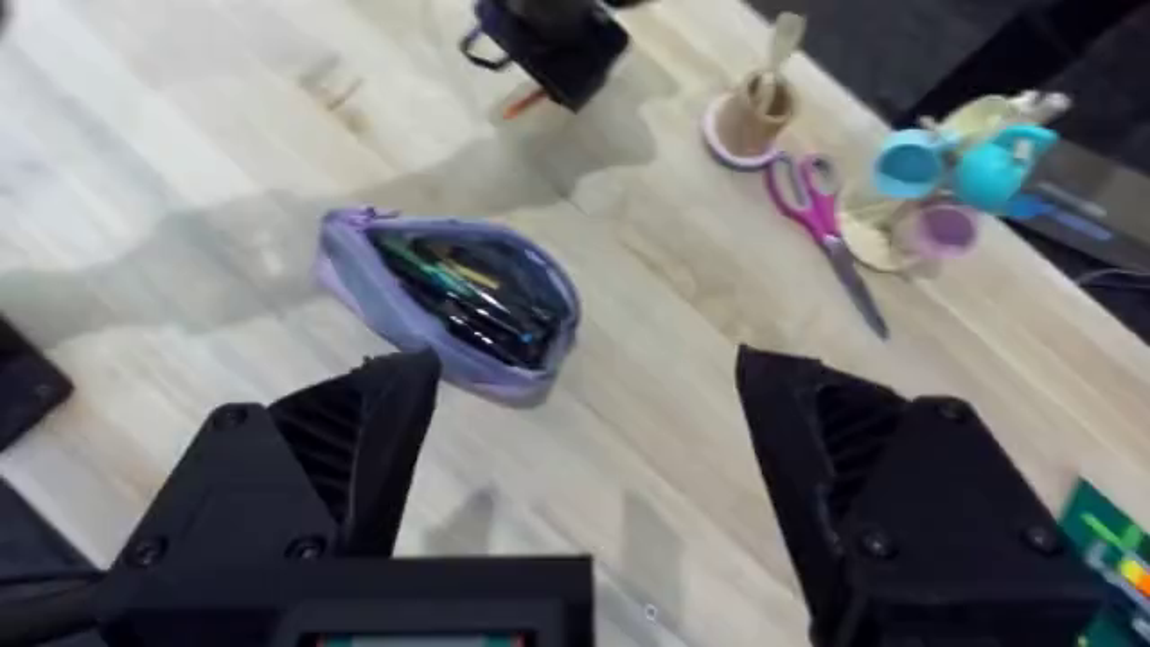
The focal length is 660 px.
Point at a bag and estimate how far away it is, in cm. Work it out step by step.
Pixel: (362, 279)
Edge pixels: (322, 226), (568, 349)
Span in pixels = sqrt((568 - 322)**2 + (349 - 226)**2) = 275 px
Physical span ~ 20.7 cm
Distance from the camera = focal length * physical span / span in pixels = 660 * 20.7 / 275 = 49.7 cm
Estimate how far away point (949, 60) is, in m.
1.911
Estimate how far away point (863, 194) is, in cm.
65.8
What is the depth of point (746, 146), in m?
0.626
